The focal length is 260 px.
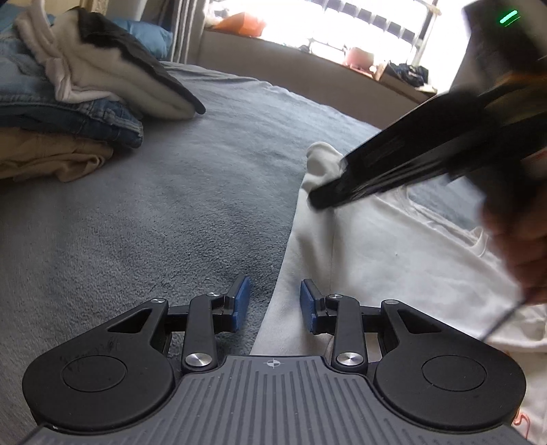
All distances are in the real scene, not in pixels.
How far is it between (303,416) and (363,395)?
1.6 cm

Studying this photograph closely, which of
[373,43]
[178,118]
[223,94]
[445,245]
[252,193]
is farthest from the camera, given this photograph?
[373,43]

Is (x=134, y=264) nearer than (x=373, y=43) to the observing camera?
Yes

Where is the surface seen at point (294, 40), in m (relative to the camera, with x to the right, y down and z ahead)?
(0.151, -1.388, 1.553)

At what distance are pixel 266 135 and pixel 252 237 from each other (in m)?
0.208

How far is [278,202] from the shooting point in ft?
0.750

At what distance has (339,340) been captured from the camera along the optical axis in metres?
0.073

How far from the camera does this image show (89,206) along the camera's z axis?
0.159 metres

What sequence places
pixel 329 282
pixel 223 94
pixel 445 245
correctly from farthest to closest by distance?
pixel 223 94, pixel 445 245, pixel 329 282

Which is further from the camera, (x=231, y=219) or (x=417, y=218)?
(x=417, y=218)

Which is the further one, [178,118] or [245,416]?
[178,118]

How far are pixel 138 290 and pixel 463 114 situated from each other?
17.0 cm

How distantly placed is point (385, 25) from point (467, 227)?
1859 mm

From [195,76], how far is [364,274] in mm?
614

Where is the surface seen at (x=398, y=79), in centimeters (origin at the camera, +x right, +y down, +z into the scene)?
(68.5, -81.3, 113.5)

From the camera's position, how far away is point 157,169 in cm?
22.0

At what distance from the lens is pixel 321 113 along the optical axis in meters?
0.561

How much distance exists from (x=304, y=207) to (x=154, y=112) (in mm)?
232

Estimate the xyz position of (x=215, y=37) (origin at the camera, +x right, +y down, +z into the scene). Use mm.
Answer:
(-324, -1029, 1100)

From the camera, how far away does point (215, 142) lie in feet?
0.952

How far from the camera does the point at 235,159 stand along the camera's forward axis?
0.269 m

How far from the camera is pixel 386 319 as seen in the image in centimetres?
8.5

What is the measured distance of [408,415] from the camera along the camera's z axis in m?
0.040
